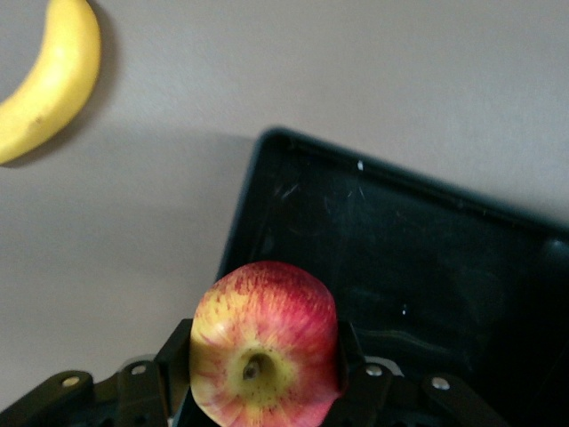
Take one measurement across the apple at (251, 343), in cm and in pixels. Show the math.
Real size ≈ 5.8 cm
Edge pixels: (190, 343), (337, 343)
Apparent size = 337 - 190 = 147 px
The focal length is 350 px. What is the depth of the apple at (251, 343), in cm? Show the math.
Distance from the camera = focal length * real size / apparent size = 350 * 5.8 / 147 = 13.8 cm
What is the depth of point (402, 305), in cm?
31.9
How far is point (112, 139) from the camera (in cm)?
31.4
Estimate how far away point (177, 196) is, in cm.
31.9
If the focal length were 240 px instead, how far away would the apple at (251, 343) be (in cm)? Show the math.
Distance from the camera = focal length * real size / apparent size = 240 * 5.8 / 147 = 9.5 cm
